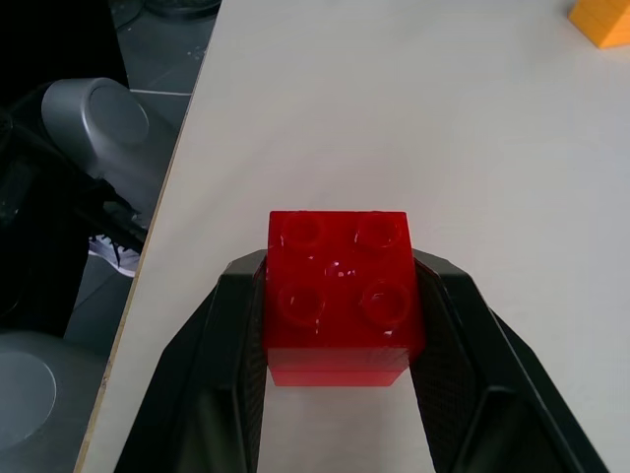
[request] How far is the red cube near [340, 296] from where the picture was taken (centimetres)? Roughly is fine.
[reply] 8 centimetres
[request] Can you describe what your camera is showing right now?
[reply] A black two-fingered gripper holds a red studded toy brick above a pale tabletop, with part of an orange-yellow block at the upper right and a shoe and grey robot-like parts visible beyond the table's left edge.
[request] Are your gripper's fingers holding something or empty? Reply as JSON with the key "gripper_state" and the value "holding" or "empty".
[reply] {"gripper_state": "holding"}
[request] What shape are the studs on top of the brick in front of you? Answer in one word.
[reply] Round
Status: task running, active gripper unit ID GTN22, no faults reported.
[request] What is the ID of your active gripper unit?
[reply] The active gripper unit ID is GTN22.
